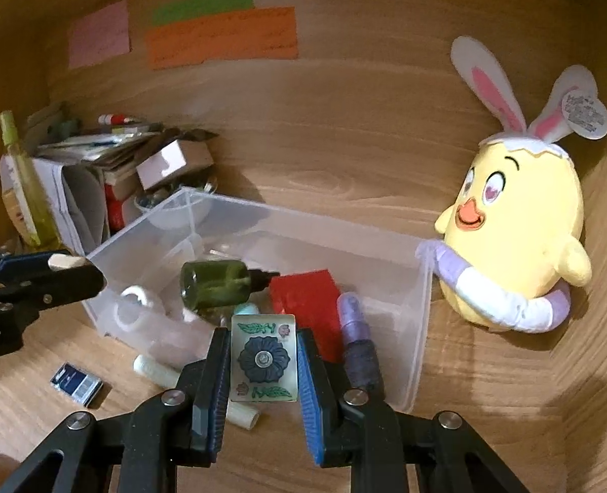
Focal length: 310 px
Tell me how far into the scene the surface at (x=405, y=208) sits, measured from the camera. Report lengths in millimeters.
about 371 mm

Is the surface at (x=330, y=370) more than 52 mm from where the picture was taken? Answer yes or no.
yes

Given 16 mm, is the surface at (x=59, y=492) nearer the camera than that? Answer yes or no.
no

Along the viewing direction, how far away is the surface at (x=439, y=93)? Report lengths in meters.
about 0.29 m

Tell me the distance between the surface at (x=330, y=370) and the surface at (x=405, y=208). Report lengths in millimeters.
about 315 mm

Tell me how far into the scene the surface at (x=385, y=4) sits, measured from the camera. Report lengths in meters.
about 0.25 m

